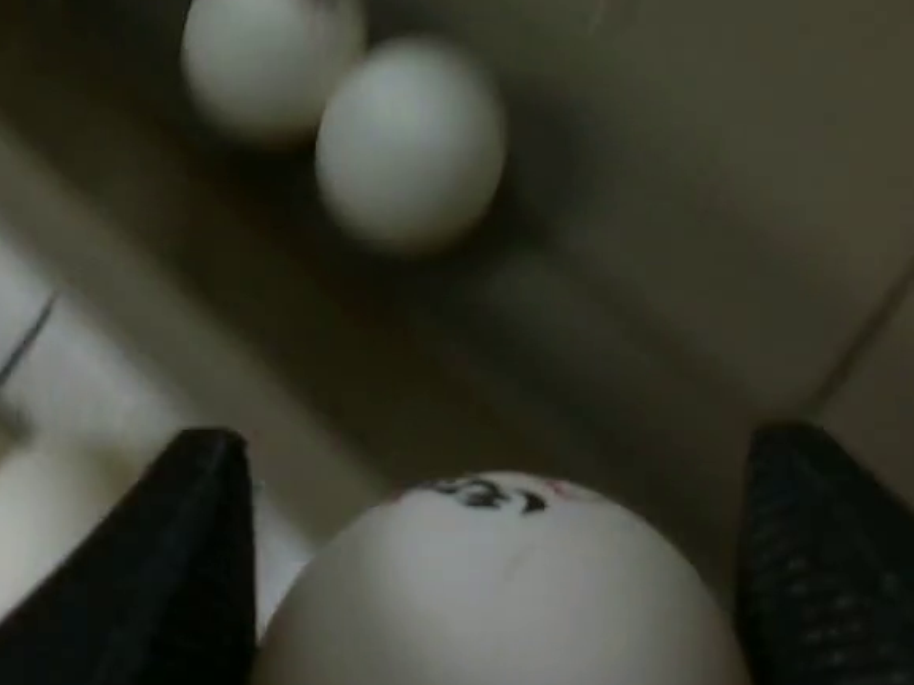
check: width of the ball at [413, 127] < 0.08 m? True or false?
True
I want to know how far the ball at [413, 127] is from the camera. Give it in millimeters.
The camera is separated from the ball at [413, 127] by 280 mm.
